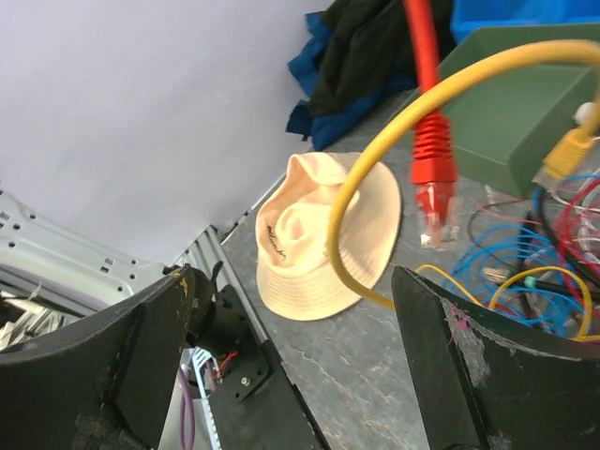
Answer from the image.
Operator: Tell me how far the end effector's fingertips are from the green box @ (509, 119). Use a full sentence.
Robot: The gap from the gripper tips to the green box @ (509, 119) is around 16.6 in.
